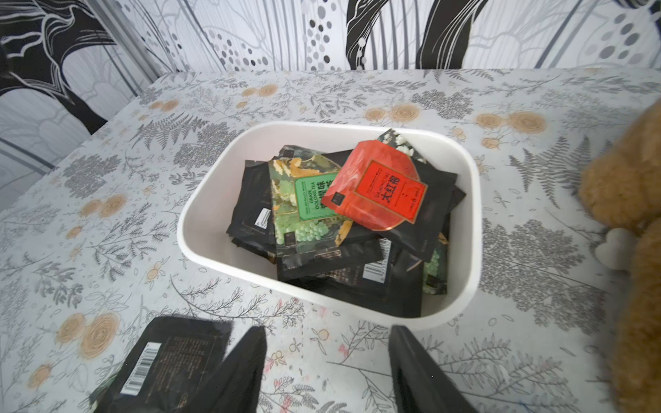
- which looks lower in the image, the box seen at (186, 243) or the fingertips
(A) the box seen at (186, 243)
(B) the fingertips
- B
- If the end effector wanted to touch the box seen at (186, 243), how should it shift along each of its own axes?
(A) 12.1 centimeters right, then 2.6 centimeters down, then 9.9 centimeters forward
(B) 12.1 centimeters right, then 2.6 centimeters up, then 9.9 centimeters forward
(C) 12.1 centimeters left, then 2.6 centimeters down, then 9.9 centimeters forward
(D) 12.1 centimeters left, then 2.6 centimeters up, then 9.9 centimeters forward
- C
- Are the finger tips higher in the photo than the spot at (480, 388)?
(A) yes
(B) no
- A
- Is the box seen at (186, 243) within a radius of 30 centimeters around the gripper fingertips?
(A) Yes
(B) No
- A
